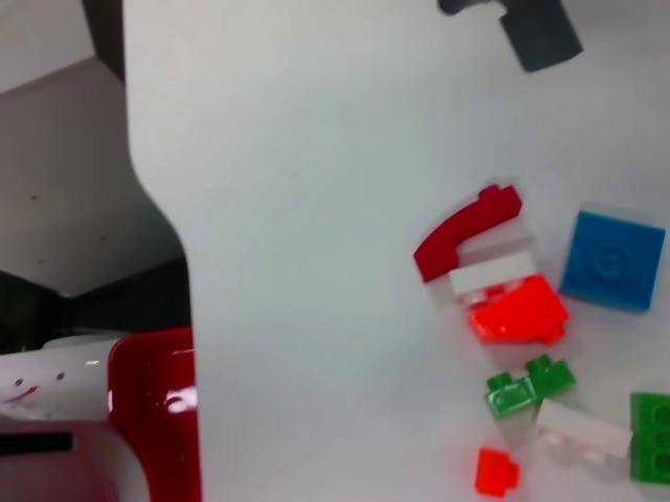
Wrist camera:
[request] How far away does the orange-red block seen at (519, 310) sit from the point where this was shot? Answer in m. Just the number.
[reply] 0.237
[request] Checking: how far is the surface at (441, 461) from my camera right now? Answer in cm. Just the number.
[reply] 24.1
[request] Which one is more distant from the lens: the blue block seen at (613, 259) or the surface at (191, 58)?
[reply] surface at (191, 58)
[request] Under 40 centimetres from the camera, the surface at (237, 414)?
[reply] Yes.
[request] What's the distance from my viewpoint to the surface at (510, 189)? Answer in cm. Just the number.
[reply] 24.9
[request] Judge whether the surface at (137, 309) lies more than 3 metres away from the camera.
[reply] No.
